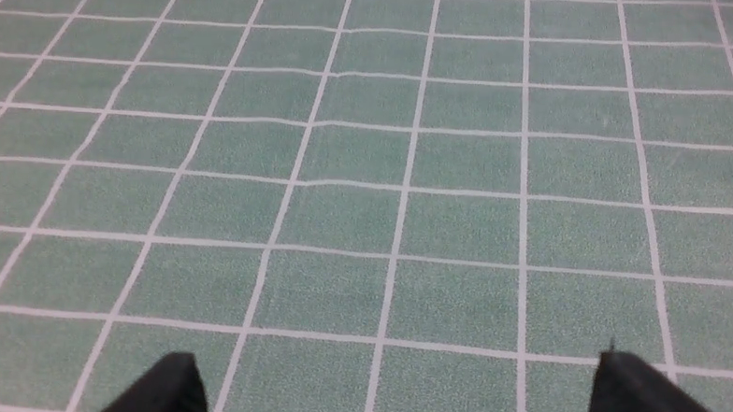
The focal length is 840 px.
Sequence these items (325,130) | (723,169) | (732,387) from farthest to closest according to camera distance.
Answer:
(325,130) > (723,169) > (732,387)

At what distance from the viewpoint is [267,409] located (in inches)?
10.59

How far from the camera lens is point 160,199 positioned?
34.3 centimetres

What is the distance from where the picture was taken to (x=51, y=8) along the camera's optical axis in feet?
1.492

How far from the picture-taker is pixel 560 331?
28.8 cm

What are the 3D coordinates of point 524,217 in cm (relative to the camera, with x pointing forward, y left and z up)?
(32.8, -6.2, -0.4)

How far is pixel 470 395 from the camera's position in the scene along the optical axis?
27.1cm

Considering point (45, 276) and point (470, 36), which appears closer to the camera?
point (45, 276)

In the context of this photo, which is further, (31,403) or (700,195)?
(700,195)

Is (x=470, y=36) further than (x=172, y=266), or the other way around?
(x=470, y=36)

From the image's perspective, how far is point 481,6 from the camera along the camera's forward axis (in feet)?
1.456

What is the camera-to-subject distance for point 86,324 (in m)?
0.297

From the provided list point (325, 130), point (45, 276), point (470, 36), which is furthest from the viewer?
point (470, 36)

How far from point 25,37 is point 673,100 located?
1.049ft

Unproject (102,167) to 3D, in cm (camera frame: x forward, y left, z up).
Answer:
(35.8, 11.1, 1.6)

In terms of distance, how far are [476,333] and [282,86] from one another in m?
0.168

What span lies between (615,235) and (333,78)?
15.5 cm

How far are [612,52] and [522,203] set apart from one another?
119mm

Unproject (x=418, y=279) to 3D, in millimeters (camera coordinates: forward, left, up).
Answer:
(307, -19, -27)

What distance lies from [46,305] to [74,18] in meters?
0.201

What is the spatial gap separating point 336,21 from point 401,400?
0.761ft

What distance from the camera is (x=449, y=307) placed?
0.974ft

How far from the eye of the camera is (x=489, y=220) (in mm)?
327
